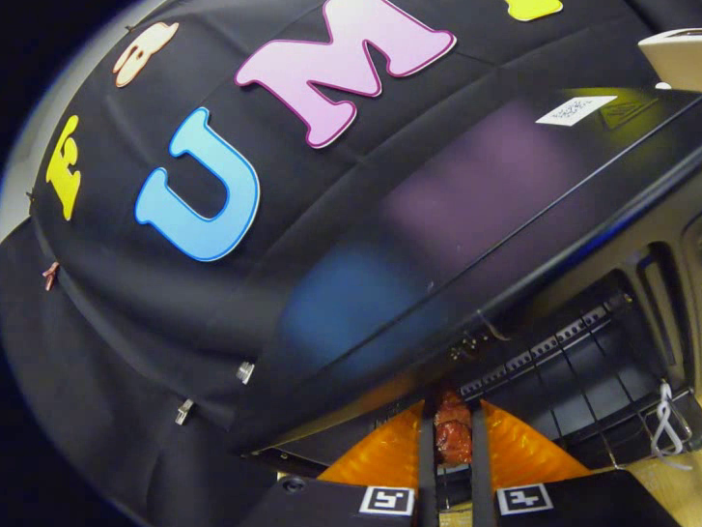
Prompt: How far does the spot at (244, 151) lie from the point of view of this shot (mm)?
Response: The spot at (244, 151) sits about 579 mm away.

Prompt: I need to know: is the spot at (380, 74) nearer the camera than the spot at (227, 335) is?
Response: Yes

Prompt: Tell me the distance from the camera to the spot at (508, 42). Report lengths in mm.
Response: Maybe 399 mm.

Prompt: What's the z-distance of the spot at (221, 344) from the camera (mm)?
Response: It's roughly 788 mm from the lens.

Prompt: What's the depth of the spot at (288, 114) in this frame (mm)?
Response: It's about 535 mm away.

